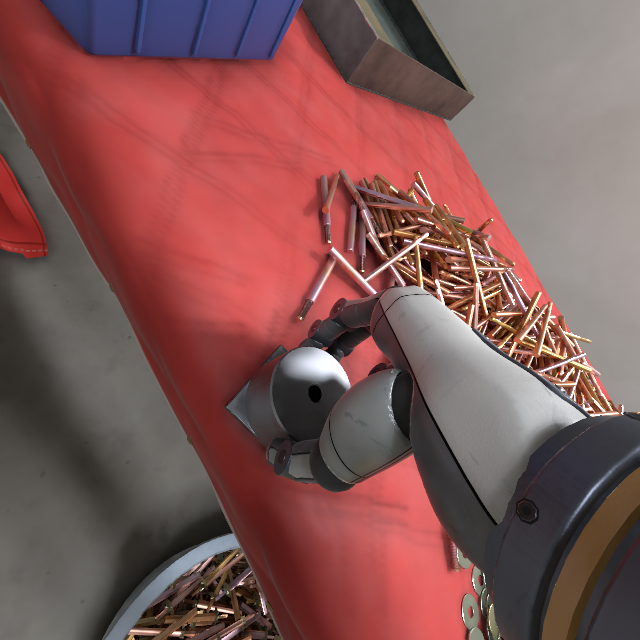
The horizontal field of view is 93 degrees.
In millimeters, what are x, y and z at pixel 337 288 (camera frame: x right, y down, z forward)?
(17, -30, 285)

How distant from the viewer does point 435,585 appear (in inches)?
8.95

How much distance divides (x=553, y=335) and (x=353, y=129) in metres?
0.392

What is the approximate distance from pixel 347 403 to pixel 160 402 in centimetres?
56.4

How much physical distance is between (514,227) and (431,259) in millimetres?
943

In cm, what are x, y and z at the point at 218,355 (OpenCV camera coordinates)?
(-6.7, 2.3, 19.6)

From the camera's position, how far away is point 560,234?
99.4 cm

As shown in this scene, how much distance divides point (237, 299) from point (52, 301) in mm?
505

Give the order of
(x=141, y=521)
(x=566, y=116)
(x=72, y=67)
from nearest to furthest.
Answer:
(x=72, y=67) → (x=141, y=521) → (x=566, y=116)

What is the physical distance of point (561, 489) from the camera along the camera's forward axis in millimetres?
52

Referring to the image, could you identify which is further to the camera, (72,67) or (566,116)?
(566,116)

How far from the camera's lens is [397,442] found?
0.308ft

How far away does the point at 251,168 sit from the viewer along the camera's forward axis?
0.277 metres

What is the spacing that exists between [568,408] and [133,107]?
0.311m

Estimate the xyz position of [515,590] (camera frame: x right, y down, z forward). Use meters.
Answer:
(0.034, 0.047, 0.052)

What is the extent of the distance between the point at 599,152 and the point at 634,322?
1.748 ft

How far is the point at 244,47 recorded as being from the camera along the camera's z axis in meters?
0.317

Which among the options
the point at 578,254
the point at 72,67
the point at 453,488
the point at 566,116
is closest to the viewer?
the point at 453,488

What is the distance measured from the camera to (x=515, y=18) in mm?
902

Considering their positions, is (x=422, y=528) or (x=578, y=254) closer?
(x=422, y=528)

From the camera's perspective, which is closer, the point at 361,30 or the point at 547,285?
the point at 361,30

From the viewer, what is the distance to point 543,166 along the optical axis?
3.174 ft

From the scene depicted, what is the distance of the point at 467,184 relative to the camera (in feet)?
2.211
